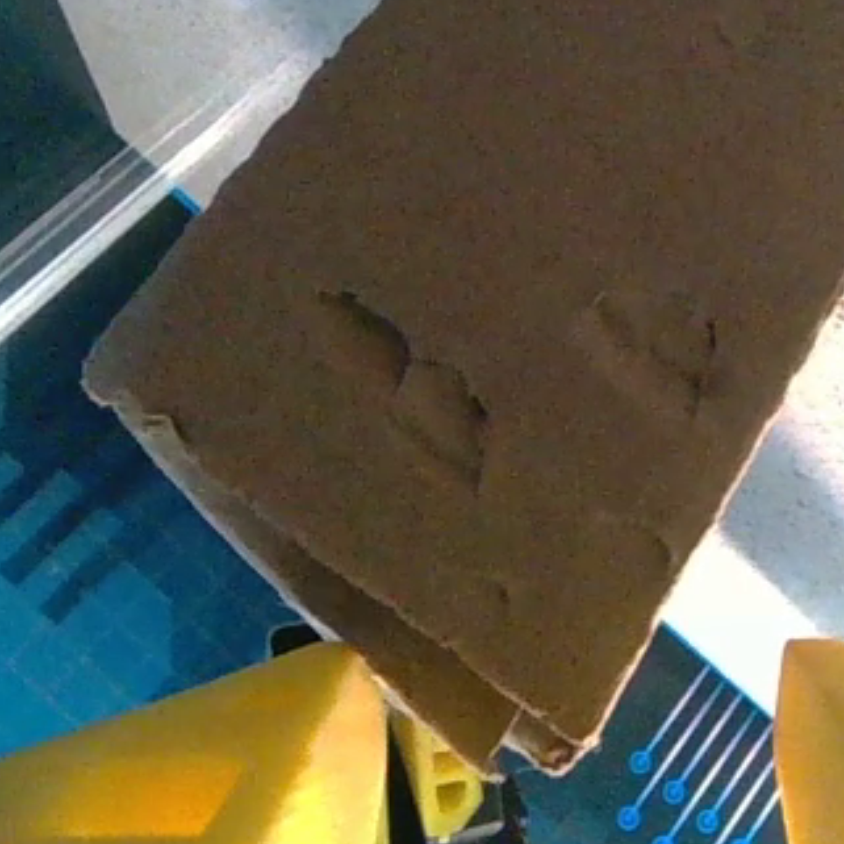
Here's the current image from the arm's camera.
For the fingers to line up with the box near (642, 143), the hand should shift 5 mm to the right.
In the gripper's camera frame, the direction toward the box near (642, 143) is up.
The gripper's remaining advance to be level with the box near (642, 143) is 22 mm.
